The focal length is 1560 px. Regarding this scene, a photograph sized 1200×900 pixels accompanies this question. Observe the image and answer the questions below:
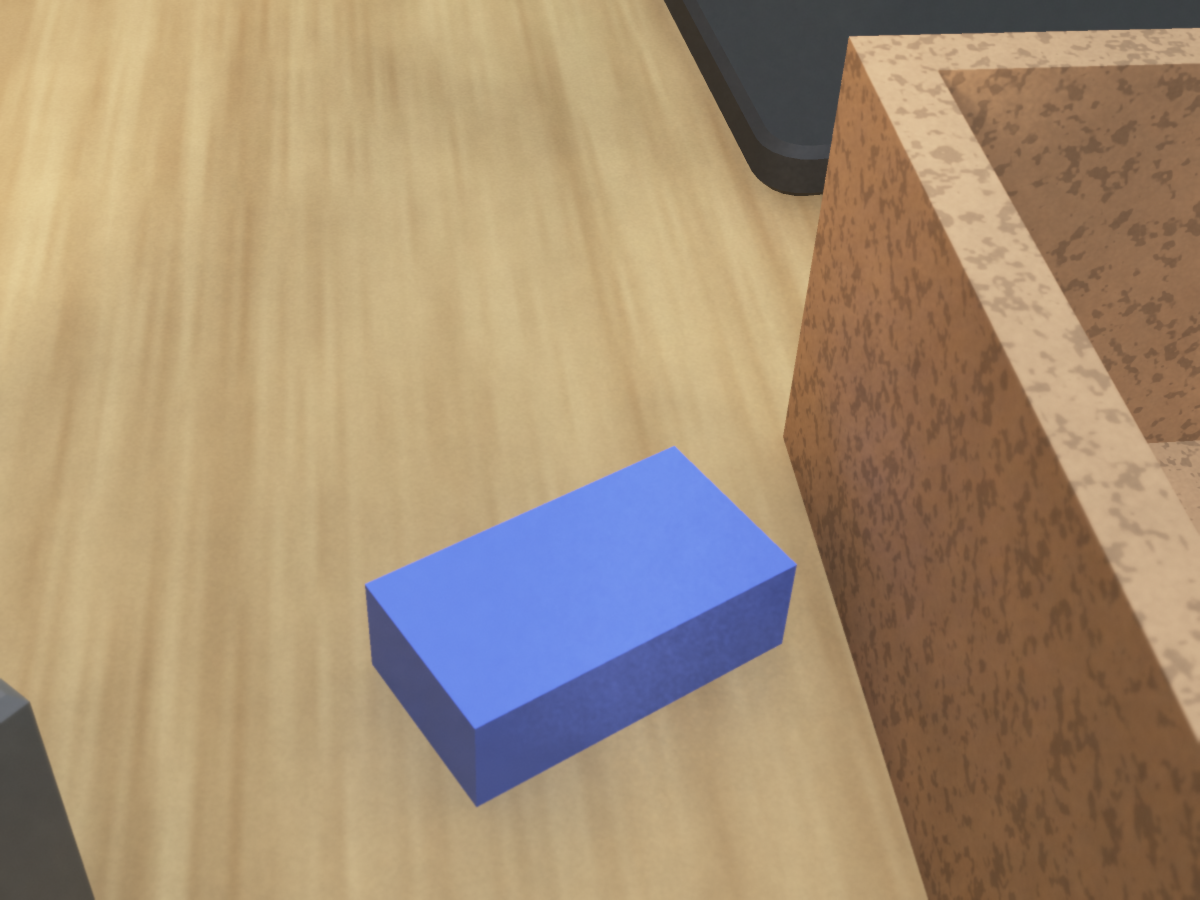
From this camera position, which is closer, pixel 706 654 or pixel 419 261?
pixel 706 654

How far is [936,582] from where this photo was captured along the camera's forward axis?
0.631ft

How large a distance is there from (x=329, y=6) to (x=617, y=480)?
0.625 ft

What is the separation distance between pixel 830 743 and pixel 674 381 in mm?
80

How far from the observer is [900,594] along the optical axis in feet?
0.679

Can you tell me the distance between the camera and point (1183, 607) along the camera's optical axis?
140mm

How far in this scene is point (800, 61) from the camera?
1.110 ft

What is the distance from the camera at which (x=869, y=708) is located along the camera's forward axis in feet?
0.736

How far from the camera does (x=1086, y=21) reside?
358 mm

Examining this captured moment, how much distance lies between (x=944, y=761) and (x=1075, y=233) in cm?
8.6

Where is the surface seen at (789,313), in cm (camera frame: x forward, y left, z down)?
(29.2, -3.5, -2.6)

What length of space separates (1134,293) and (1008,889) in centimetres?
10.6

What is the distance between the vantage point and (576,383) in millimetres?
275

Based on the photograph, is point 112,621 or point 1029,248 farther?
point 112,621

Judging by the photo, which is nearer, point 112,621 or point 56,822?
point 56,822

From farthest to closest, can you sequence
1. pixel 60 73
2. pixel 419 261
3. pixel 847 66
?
pixel 60 73, pixel 419 261, pixel 847 66

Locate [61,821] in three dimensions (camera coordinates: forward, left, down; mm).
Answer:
(172, 59, 41)

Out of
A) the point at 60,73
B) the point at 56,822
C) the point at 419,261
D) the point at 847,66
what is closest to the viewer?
the point at 56,822

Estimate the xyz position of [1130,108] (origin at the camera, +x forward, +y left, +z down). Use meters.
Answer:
(0.218, -0.074, -0.048)

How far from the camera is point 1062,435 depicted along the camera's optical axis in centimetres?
15.7

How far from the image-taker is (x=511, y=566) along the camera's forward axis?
21.9 cm

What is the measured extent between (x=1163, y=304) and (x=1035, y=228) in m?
0.029

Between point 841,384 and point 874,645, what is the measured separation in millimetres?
38
